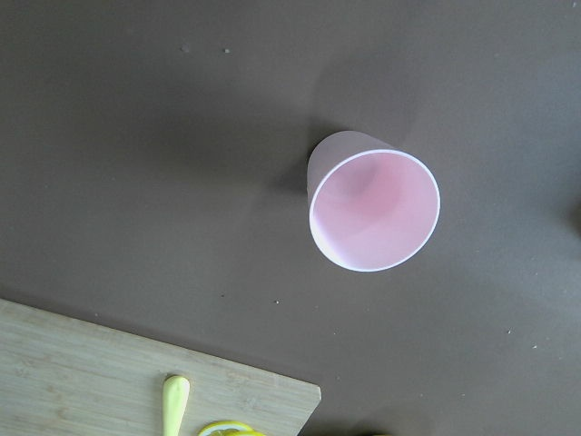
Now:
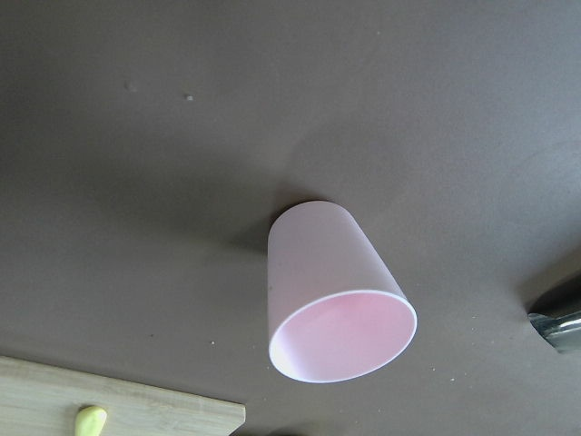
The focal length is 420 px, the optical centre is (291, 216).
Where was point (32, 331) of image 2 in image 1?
[123, 294]
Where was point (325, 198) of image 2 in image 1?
[351, 130]
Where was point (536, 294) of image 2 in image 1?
out of view
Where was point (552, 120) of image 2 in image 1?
[536, 25]
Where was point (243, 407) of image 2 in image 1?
[318, 387]
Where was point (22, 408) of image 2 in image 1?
[117, 379]
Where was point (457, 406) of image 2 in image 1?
[554, 388]
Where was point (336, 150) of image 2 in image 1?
[350, 81]
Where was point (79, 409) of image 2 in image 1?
[165, 378]
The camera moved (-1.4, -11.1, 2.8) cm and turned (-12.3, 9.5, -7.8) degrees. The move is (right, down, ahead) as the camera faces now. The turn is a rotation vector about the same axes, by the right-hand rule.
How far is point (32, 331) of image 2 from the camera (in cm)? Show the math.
Match in image 1: (123, 294)
Lens distortion: small
Corrected for the turn = (123, 294) rotated by (12.3, -9.5, 7.8) degrees = (34, 176)
Shift in y = 176 - 331 = -155 px
Pixels from centre = 176 - 216 = -40 px
Depth = (focal length * move down - pixels from centre * move ahead) / shift = (420 * (-11.1) - (-40) * 2.8) / (-155) = (-4662 - (-112)) / (-155) = -4550 / (-155) = 29.4 cm
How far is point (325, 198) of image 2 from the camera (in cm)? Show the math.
Match in image 1: (351, 130)
Lens distortion: small
Corrected for the turn = (351, 130) rotated by (12.3, -9.5, 7.8) degrees = (301, 37)
Shift in y = 37 - 198 = -161 px
Pixels from centre = 37 - 216 = -179 px
Depth = (focal length * move down - pixels from centre * move ahead) / shift = (420 * (-11.1) - (-179) * 2.8) / (-161) = (-4662 - (-501.2)) / (-161) = -4160.8 / (-161) = 25.8 cm
